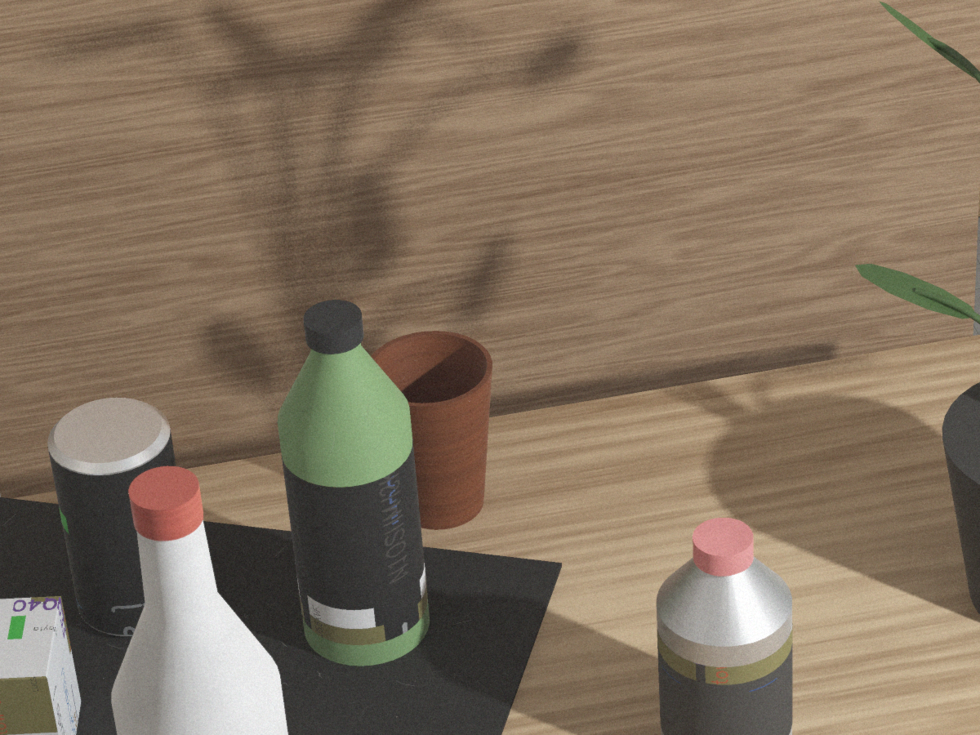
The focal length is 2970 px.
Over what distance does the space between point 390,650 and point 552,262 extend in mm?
587

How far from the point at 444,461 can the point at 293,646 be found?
13.6cm

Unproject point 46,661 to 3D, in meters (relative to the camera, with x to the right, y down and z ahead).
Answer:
(-0.226, 0.150, 1.514)

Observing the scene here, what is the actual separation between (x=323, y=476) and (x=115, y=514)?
4.97 inches

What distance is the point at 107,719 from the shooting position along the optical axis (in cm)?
158.9

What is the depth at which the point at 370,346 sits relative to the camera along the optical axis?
2.15m

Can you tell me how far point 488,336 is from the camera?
2167 millimetres

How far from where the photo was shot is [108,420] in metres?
1.60

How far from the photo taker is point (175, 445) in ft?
7.11

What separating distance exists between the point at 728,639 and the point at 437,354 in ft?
1.02

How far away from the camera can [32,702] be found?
1515 mm

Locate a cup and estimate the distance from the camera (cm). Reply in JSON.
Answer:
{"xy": [444, 420], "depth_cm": 164.9}

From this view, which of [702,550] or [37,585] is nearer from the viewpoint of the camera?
[702,550]

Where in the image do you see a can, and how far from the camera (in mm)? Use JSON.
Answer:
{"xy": [100, 503], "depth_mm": 1581}

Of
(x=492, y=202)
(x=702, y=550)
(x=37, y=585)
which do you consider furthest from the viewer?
(x=492, y=202)

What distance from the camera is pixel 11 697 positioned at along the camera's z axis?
4.963 feet

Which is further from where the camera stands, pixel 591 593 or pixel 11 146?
pixel 11 146

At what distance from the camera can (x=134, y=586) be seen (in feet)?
5.30

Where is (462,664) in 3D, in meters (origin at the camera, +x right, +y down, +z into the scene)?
(-0.015, 0.161, 1.607)
